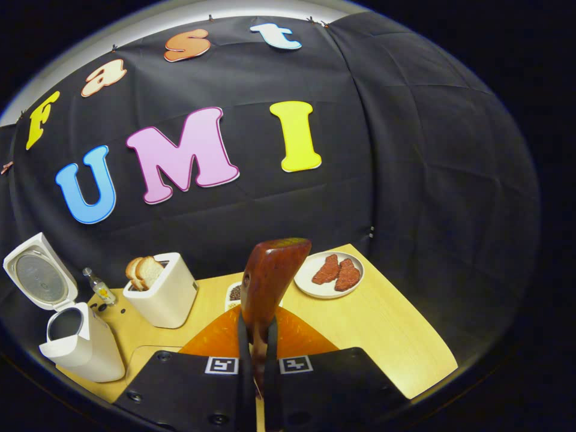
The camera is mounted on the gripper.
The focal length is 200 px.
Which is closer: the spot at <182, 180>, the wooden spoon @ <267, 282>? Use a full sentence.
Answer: In this photo, of the spot at <182, 180> and the wooden spoon @ <267, 282>, the one closer to the camera is the wooden spoon @ <267, 282>.
